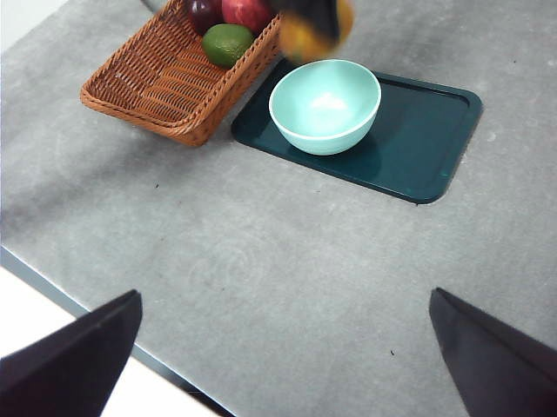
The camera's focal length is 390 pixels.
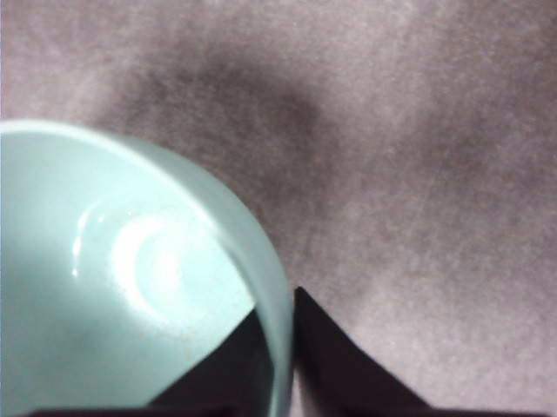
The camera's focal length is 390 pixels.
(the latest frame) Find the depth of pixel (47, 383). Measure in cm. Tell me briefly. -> Pixel (47, 383) is at a depth of 13.8 cm.
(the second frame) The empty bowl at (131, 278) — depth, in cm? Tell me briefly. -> The range from the camera to the empty bowl at (131, 278) is 15.6 cm.
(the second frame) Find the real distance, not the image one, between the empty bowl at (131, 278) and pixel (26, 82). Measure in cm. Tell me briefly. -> The straight-line distance between the empty bowl at (131, 278) and pixel (26, 82) is 8.5 cm.
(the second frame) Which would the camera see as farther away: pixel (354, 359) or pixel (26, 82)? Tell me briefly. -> Measured from the camera, the farther of pixel (354, 359) and pixel (26, 82) is pixel (26, 82).
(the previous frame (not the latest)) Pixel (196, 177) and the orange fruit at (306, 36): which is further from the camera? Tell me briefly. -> Of pixel (196, 177) and the orange fruit at (306, 36), the camera is farther from pixel (196, 177).
